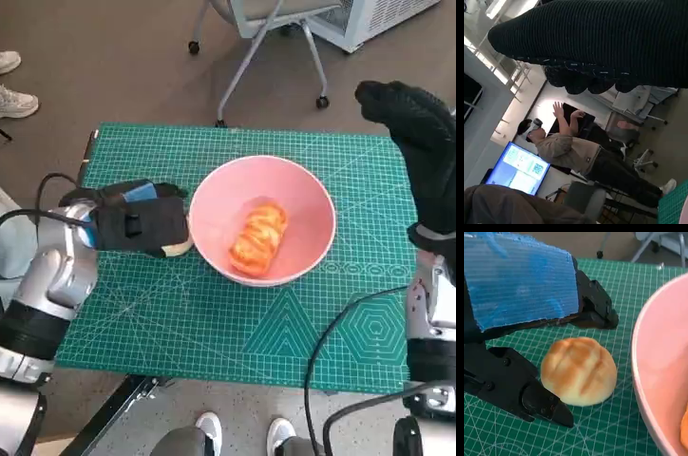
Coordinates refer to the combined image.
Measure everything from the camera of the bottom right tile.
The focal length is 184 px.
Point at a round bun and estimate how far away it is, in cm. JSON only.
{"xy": [578, 370], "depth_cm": 16.7}
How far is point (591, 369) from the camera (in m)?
0.170
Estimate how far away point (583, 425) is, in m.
0.185
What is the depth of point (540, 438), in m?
0.180
